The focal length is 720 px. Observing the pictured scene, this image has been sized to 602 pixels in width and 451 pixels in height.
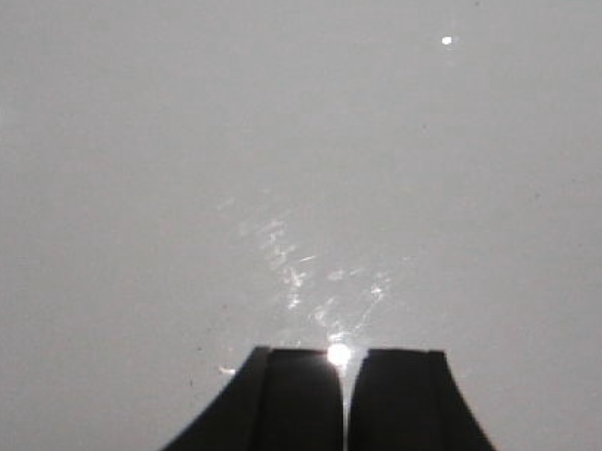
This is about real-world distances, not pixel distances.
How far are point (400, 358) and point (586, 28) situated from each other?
0.49 metres

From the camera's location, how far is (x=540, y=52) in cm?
52.2

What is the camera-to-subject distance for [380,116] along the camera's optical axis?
505 mm

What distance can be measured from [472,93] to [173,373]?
0.909 feet

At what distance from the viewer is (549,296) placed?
390 millimetres

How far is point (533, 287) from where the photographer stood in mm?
395

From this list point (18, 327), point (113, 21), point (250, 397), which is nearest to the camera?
point (250, 397)

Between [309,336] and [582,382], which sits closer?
[582,382]

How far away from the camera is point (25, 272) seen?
46.4 cm

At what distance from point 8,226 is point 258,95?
0.635 feet

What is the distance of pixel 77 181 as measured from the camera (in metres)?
0.51

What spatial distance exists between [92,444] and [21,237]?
6.51 inches

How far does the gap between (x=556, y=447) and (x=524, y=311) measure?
0.252 feet

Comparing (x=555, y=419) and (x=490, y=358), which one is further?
(x=490, y=358)

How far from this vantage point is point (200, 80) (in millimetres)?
563

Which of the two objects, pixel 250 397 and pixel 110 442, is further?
pixel 110 442

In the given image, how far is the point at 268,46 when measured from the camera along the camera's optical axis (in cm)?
57.8

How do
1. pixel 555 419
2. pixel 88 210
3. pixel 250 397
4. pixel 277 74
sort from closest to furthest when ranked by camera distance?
pixel 250 397 < pixel 555 419 < pixel 88 210 < pixel 277 74

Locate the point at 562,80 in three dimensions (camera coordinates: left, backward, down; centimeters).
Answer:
(-18.3, -49.9, -10.1)

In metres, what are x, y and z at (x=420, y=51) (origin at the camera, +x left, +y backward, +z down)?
(-0.090, -0.545, -0.132)

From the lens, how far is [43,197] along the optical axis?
19.93 inches

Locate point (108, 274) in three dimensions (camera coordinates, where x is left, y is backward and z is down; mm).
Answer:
(117, -452, 30)

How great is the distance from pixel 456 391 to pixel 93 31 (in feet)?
1.94
